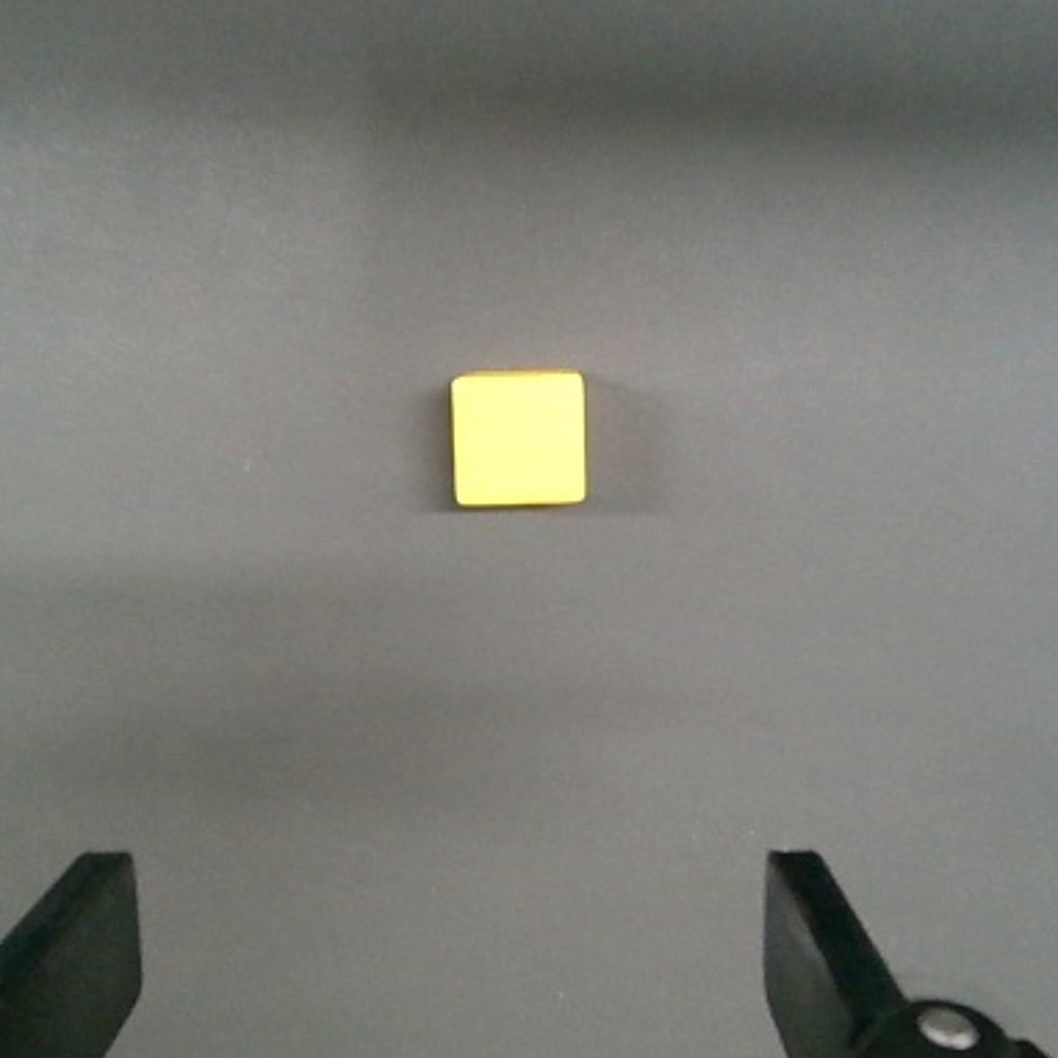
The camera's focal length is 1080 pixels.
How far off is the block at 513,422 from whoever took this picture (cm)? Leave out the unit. 41.1
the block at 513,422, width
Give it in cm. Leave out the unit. 5.1
